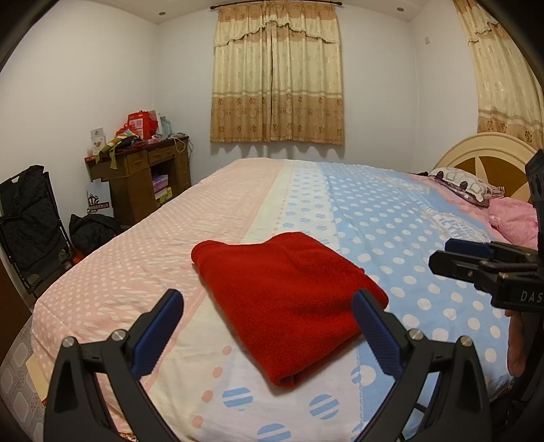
Q: Tell me the distance between the camera and the surface at (339, 110). (in centimetres) Roughly is fine. Say it as you would aloud.
A: one hundred eighty-one centimetres
Q: how much further back is the surface at (217, 192) compared to the surface at (98, 266)
(in centimetres) Roughly is fine. Say it as you would aloud.
A: forty-one centimetres
Q: Give me the range from the camera to the surface at (391, 138). (in centimetres) Roughly is fine. Say it as you would aloud.
A: one hundred eighty-six centimetres
Q: Which has more distance from the camera: the surface at (371, 194) or the surface at (298, 116)?
A: the surface at (298, 116)
